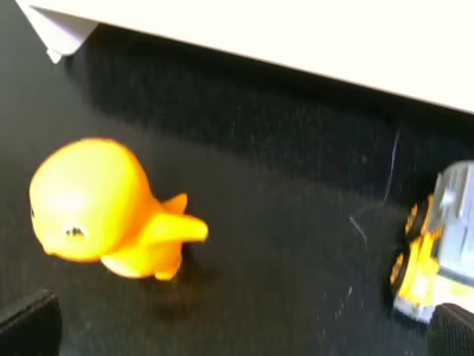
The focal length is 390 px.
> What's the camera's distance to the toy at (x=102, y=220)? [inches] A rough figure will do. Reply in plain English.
Depth: 8 inches.
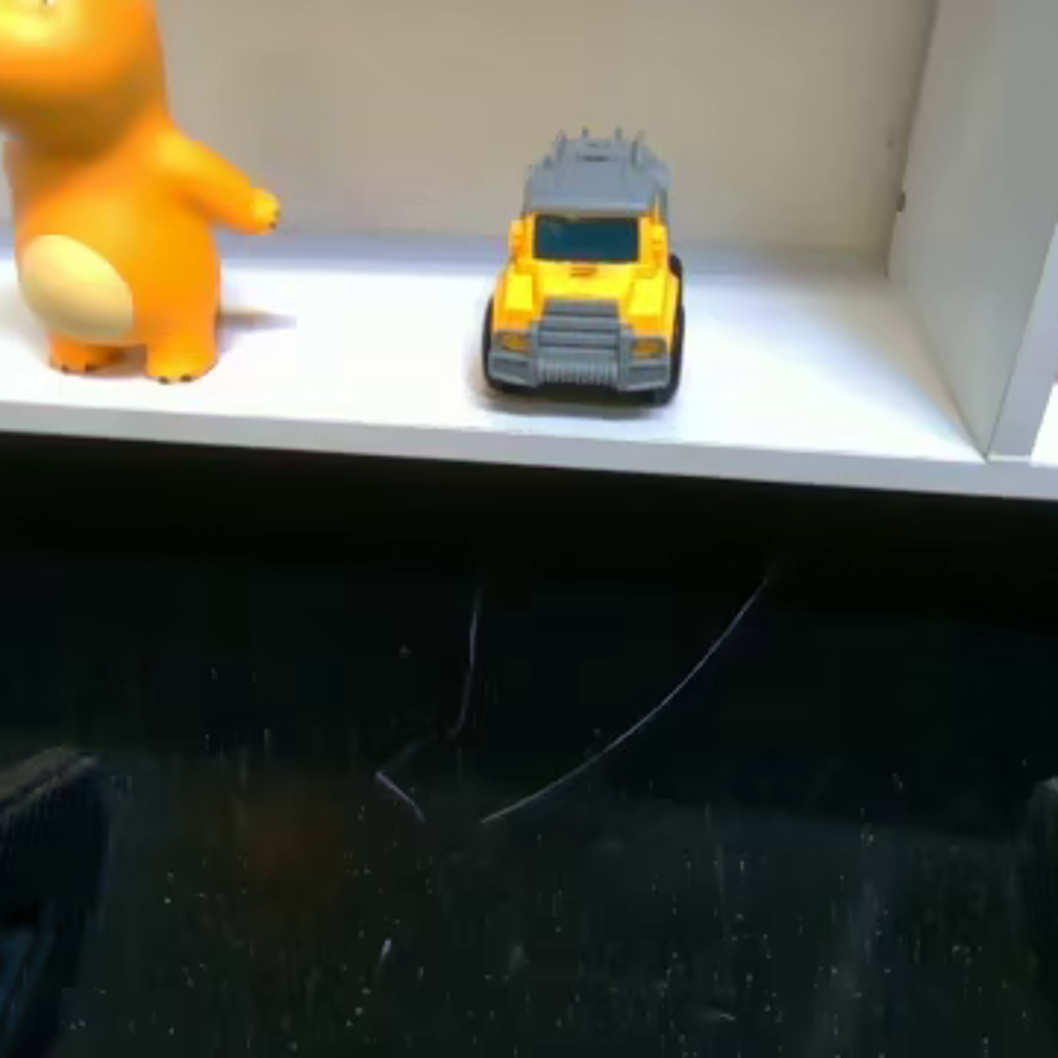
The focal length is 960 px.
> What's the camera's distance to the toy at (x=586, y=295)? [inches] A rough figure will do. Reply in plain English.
Depth: 11 inches.
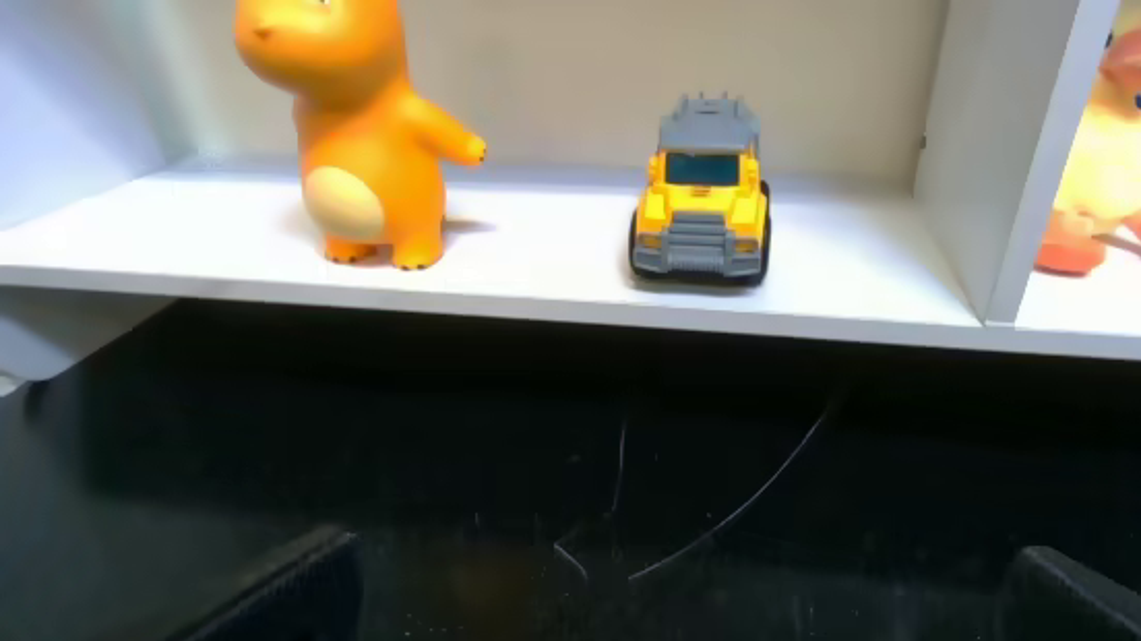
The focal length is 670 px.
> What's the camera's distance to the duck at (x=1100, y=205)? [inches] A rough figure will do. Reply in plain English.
Depth: 13 inches.
